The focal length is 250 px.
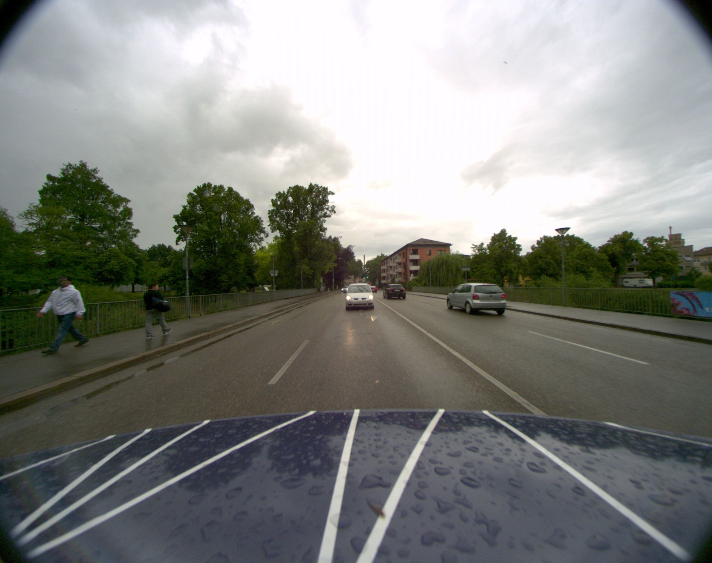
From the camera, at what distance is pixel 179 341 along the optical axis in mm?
7422

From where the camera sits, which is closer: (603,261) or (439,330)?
(439,330)

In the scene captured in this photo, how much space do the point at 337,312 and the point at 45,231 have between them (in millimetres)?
56578

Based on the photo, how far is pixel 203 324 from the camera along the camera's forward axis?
10.3 meters

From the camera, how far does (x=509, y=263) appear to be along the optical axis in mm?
52217

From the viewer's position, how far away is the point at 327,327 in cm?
941

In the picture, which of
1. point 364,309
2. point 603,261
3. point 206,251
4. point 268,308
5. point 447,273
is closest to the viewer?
point 364,309

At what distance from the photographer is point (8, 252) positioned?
122ft

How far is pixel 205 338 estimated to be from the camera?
7.72 m

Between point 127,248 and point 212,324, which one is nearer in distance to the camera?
point 212,324

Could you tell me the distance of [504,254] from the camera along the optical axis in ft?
176

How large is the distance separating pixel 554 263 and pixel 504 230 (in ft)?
40.6

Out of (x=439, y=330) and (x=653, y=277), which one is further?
(x=653, y=277)

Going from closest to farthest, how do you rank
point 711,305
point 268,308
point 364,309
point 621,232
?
point 711,305, point 364,309, point 268,308, point 621,232

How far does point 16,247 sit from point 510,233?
83401 millimetres

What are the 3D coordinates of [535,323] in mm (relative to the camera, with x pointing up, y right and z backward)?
(-1503, 6752, -9492)

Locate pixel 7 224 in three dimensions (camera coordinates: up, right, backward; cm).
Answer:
(892, -5256, -3752)

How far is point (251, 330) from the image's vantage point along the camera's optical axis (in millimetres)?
9729

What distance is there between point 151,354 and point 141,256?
263ft

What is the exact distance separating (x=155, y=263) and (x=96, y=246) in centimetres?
2894

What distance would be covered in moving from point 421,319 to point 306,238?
38.2 m

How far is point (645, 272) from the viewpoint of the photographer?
193ft

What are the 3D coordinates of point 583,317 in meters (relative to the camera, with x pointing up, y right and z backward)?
(-1.36, 9.31, -10.28)
